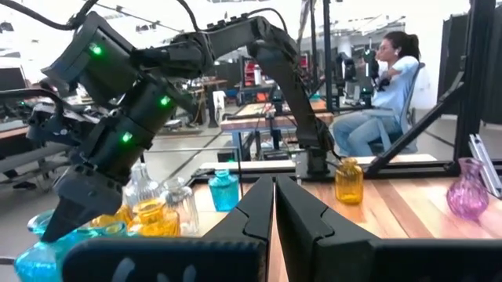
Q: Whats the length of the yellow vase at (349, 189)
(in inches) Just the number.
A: 4.1
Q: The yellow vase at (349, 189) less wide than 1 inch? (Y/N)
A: N
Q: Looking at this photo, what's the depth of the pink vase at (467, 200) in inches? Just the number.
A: 18.3
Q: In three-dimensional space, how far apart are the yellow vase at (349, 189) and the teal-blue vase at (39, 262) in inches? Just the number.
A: 21.3
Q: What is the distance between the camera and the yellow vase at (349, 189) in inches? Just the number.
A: 22.5
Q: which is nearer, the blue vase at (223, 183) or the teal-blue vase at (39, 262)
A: teal-blue vase
